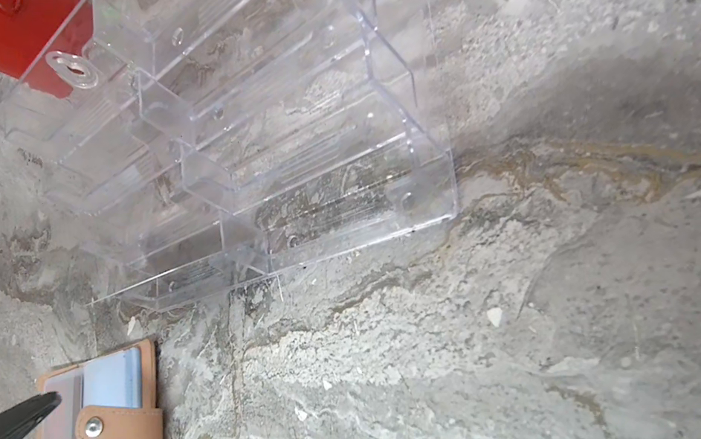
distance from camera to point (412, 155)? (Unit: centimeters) roughly 21.7cm
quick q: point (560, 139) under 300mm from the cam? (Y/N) Y
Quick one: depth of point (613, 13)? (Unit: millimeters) roughly 183mm
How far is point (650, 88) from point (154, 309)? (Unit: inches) roughly 10.7in
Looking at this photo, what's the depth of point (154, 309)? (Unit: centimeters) roughly 30.7cm
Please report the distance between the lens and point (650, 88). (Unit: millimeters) roughly 171mm
